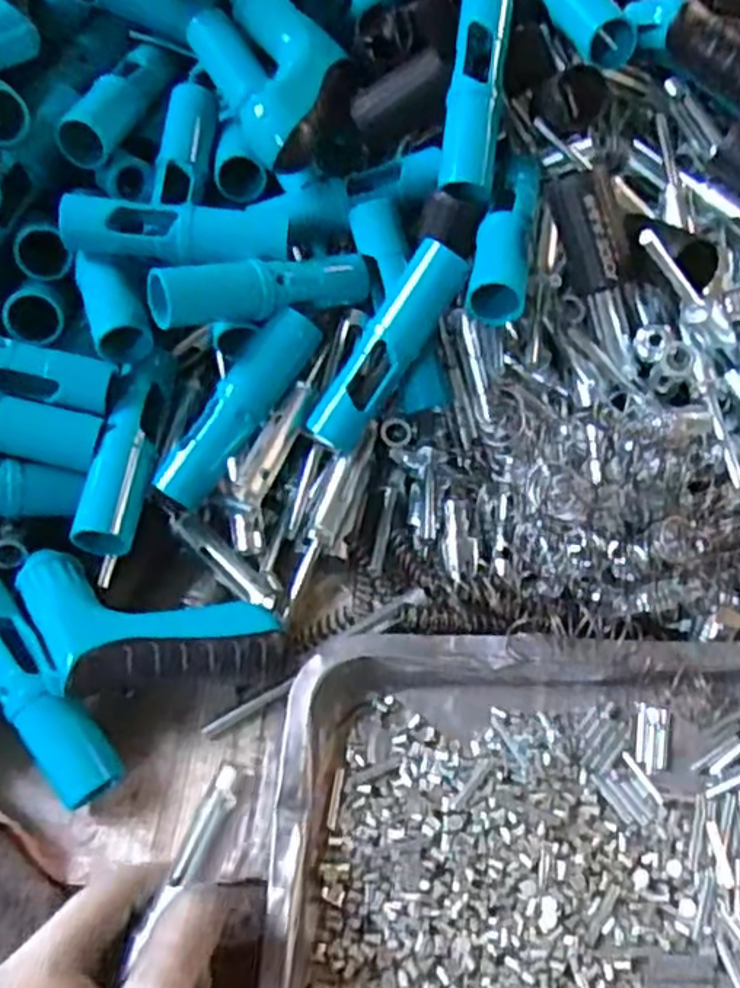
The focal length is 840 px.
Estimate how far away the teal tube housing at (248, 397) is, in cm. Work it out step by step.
Opposite edges: (306, 315), (167, 500)
Real size ≈ 12.6 cm
Size in the image = sqrt((306 - 167)^2 + (500 - 315)^2) = 231 px
Distance from the camera = focal length * real size / size in the image = 840 * 12.6 / 231 = 45.8 cm
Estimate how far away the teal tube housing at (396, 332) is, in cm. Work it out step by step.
Opposite edges: (453, 251), (323, 445)
Real size ≈ 12.6 cm
Size in the image = sqrt((453 - 323)^2 + (445 - 251)^2) = 234 px
Distance from the camera = focal length * real size / size in the image = 840 * 12.6 / 234 = 45.2 cm
